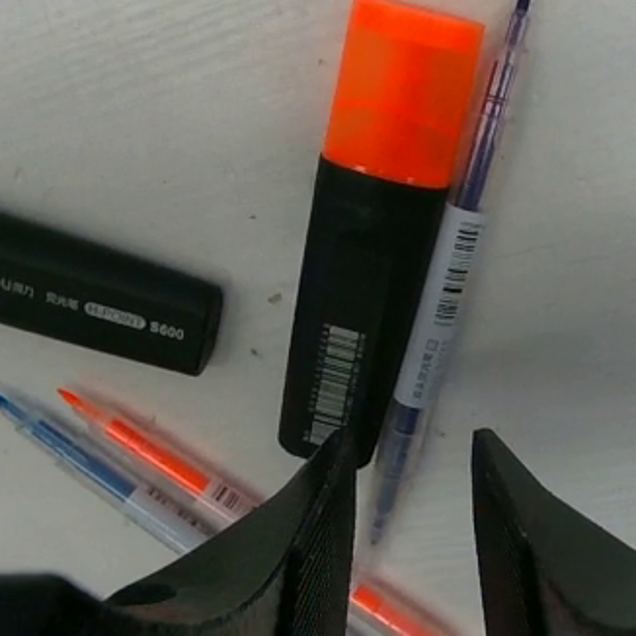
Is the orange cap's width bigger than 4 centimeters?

No

